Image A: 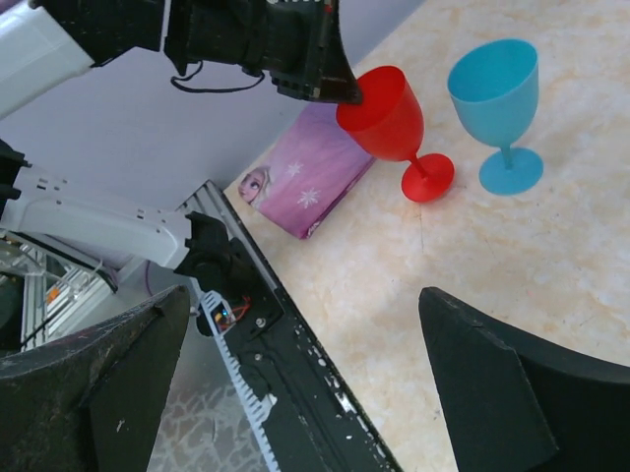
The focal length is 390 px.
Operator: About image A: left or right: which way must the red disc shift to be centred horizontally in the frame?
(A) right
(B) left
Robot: (B) left
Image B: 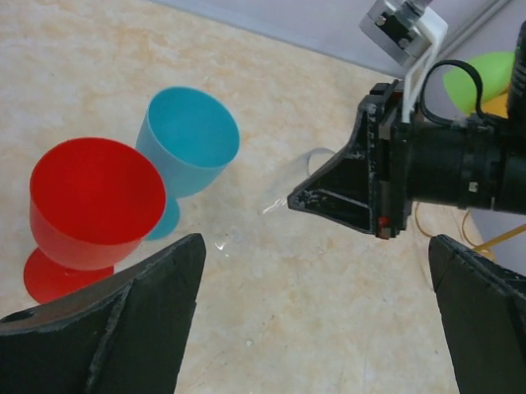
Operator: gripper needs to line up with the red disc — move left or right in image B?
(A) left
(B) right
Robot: (A) left
